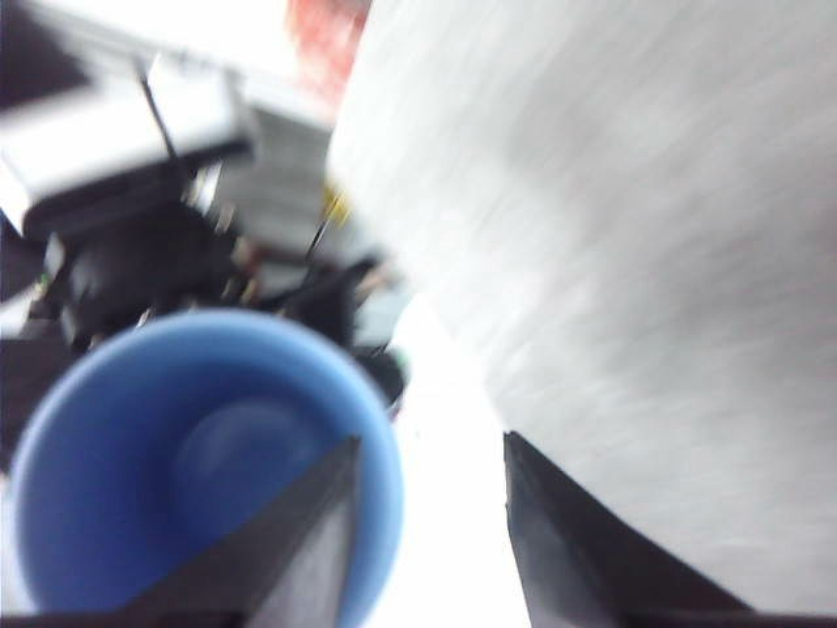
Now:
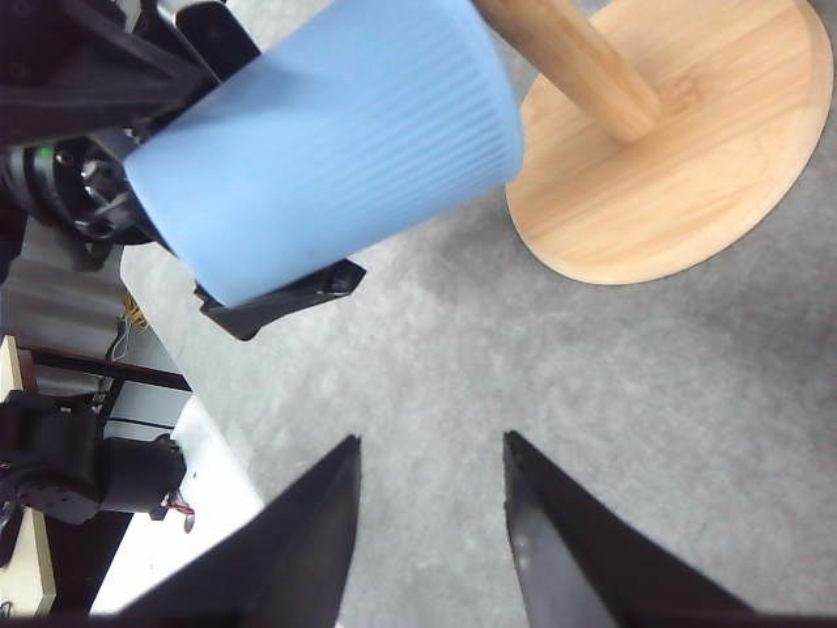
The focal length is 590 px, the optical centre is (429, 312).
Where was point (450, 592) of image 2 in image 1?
[773, 587]
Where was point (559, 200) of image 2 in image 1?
out of view
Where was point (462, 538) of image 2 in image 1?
[793, 523]
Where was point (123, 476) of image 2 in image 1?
hidden
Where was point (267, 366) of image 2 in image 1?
[491, 280]
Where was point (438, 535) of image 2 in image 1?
[752, 513]
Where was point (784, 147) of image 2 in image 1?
out of view
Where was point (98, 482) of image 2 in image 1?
hidden
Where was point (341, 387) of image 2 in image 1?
[592, 310]
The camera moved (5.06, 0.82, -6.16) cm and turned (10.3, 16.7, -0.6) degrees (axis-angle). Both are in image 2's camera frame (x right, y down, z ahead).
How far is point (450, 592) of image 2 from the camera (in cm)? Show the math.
Same point in image 1: (773, 587)
Lens distortion: small
Without the rotation = (773, 587) rotated by (-10.3, -16.7, 0.6) degrees = (590, 689)
Disparity in x = 590 − 450 = 140 px
Pixels from centre = 590 − 429 = 161 px
Depth = (focal length × move right − pixels from centre × move ahead) / disparity = (590 × 5.06 − 161 × (-6.16)) / 140 = (2985.4 − (-991.76)) / 140 = 3977.16 / 140 = 28.4 cm
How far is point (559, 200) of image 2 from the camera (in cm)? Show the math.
Same point in image 1: out of view, so can't triangulate
Estimated depth ≈ 29.0 cm
